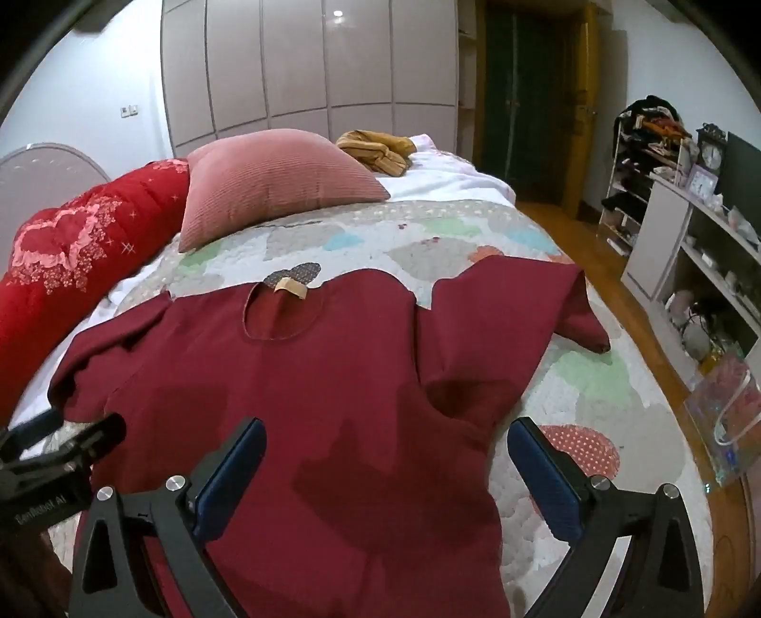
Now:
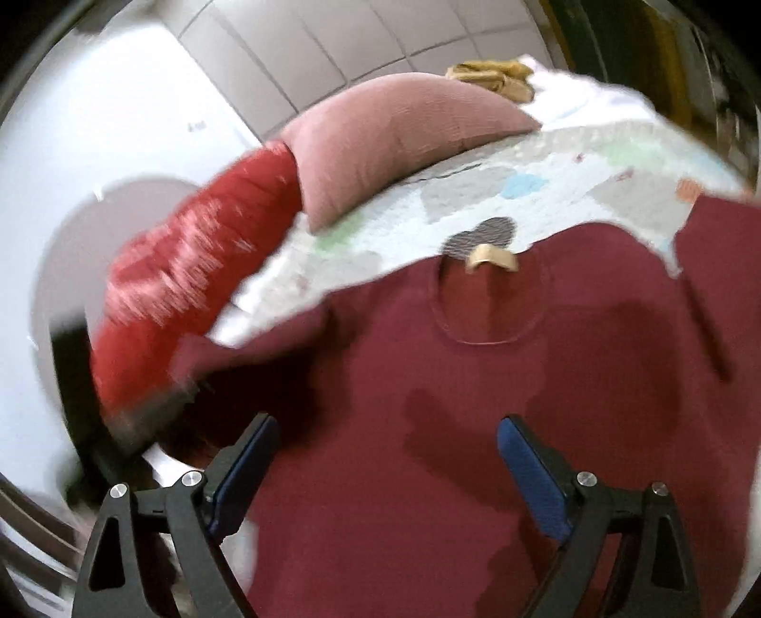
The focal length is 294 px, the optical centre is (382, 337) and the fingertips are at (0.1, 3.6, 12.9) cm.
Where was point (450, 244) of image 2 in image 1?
[271, 277]
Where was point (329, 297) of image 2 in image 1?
[176, 300]
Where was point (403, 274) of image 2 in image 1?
[231, 292]
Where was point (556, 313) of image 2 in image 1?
[320, 326]
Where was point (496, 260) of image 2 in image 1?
[290, 289]
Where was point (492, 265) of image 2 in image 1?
[286, 292]
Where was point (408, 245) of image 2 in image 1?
[244, 273]
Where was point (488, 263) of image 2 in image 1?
[284, 290]
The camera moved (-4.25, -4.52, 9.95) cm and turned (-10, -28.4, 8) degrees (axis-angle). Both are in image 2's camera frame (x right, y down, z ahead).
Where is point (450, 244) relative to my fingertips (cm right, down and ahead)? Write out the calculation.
Match in image 1: (271, 277)
Lens distortion: too large to triangulate
Depth by eye ≈ 27.8 cm
Right of the camera ≈ 6.9 cm
Down from the camera ≈ -9.3 cm
Offset = (right, down, depth) - fingertips = (6.9, -9.3, 27.8) - (0.1, 3.6, 12.9) = (6.8, -12.9, 14.9) cm
Between the fingers? no
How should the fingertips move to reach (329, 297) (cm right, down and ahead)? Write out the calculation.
Match in image 1: (176, 300)
Lens distortion: large, but it has little effect on this depth
Without the rotation = (176, 300) rotated by (10, 28.4, -8) degrees = (339, 273)
Disparity in y = 273 - 297 = -24 px
Pixels from centre = 273 - 337 = -64 px
Depth = (focal length · move down - pixels from centre · move ahead) / disparity = (294 · (-4.52) - (-64) · 9.95) / (-24) = (-1328.88 - (-636.8)) / (-24) = -692.08 / (-24) = 28.8 cm
Right of the camera = (x - centre x) · depth / focal length = (329 - 382) · 28.8 / 294 = -5.2 cm
Down from the camera = (y - centre y) · depth / focal length = (297 - 337) · 28.8 / 294 = -3.9 cm
Offset = (right, down, depth) - fingertips = (-5.2, -3.9, 28.8) - (0.1, 3.6, 12.9) = (-5.3, -7.5, 15.9) cm
Between the fingers? no
